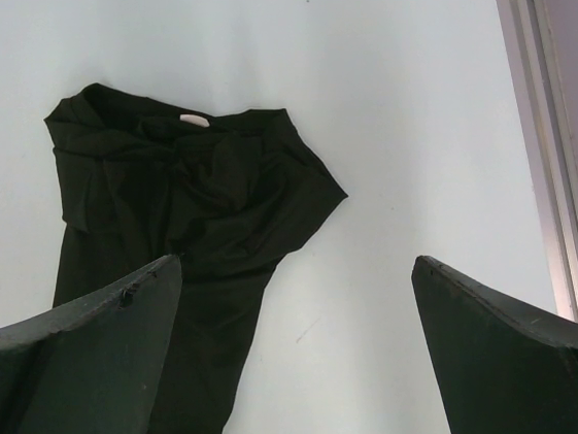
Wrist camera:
[request] Could you work out the distance between pixel (396, 173) and pixel (455, 309)? I need it in centimetres. Roughly is fine.
[reply] 30 cm
[request] Pixel (66, 42) — depth? I need it in centimetres. Roughly is fine.
[reply] 39 cm
[request] Distance between pixel (528, 101) and pixel (87, 291) please
I need it in centimetres. Roughly is fine.
[reply] 49 cm
[request] Of pixel (528, 101) and pixel (130, 191), which has the smaller depth?
[reply] pixel (130, 191)
[request] depth from camera for pixel (396, 173)
I need it in centimetres. Roughly is fine.
[reply] 39 cm
[request] Order pixel (455, 309) and pixel (87, 291) by distance to the camera: which is closest?
[reply] pixel (455, 309)
